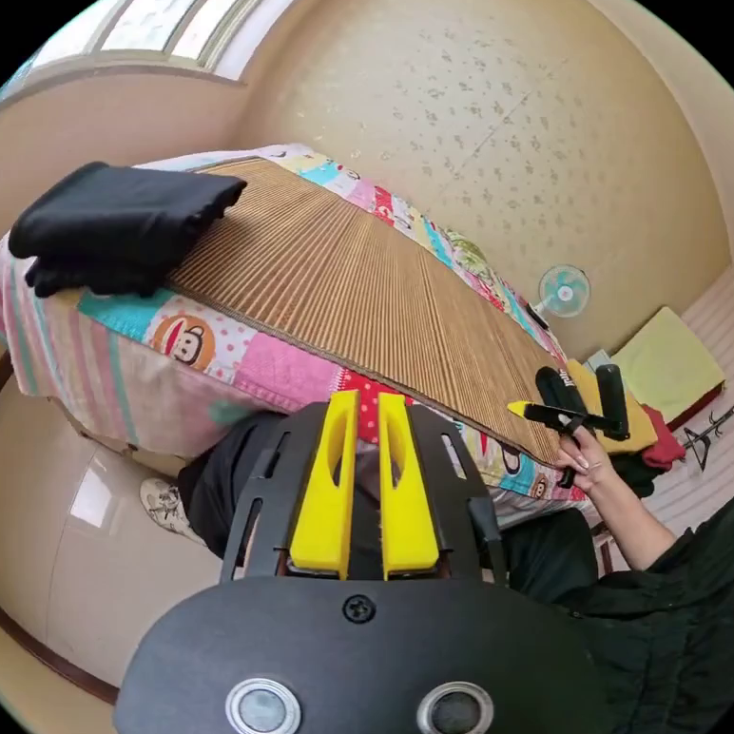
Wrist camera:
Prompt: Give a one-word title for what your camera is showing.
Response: Bedroom

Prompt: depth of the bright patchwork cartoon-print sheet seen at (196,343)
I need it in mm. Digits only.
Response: 321

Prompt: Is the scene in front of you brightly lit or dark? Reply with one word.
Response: Bright

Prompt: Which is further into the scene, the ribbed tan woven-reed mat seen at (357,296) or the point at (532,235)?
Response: point at (532,235)

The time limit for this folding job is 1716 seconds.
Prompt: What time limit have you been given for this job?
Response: 1716 seconds

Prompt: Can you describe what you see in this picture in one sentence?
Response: A gripper with yellow fingers faces a bed covered by a ribbed tan mat and a colourful cartoon-print sheet, with folded black fabric at one end and a person holding another yellow-tipped gripper on the right.

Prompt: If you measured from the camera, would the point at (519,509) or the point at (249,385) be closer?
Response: point at (249,385)

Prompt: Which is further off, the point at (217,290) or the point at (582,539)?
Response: point at (582,539)

